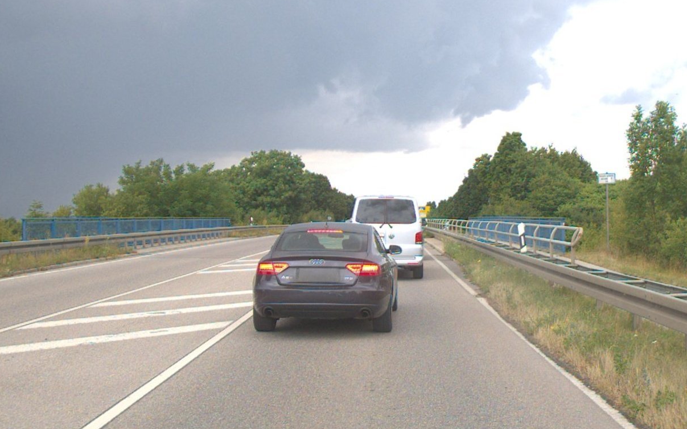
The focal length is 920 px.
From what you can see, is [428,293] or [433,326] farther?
[428,293]

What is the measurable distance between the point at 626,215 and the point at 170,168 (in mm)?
40313

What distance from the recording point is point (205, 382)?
8427 mm

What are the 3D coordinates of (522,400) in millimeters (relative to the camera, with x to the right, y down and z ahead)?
(1473, 1456, 7480)

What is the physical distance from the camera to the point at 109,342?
11141 millimetres

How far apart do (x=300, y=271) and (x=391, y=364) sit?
2385 millimetres

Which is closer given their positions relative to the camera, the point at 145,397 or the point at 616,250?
the point at 145,397

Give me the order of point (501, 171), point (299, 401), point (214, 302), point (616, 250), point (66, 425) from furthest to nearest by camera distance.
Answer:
1. point (501, 171)
2. point (616, 250)
3. point (214, 302)
4. point (299, 401)
5. point (66, 425)

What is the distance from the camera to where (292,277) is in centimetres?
1134

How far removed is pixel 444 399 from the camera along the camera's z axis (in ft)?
24.6

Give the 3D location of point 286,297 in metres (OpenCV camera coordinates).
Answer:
(-0.69, 0.97, 11.27)

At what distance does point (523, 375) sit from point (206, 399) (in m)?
2.98

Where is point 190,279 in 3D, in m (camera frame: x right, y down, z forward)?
(-3.57, 1.44, 21.82)

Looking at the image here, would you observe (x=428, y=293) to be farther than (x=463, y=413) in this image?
Yes

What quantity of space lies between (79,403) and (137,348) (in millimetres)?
3118

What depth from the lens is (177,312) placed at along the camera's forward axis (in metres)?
14.5

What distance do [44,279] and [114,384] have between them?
575 inches

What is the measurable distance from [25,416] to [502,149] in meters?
64.2

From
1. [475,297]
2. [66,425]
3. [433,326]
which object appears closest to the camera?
[66,425]

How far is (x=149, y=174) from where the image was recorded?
64.5 meters

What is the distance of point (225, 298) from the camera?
668 inches

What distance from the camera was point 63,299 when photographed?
1686cm

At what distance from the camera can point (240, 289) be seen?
18.9 metres
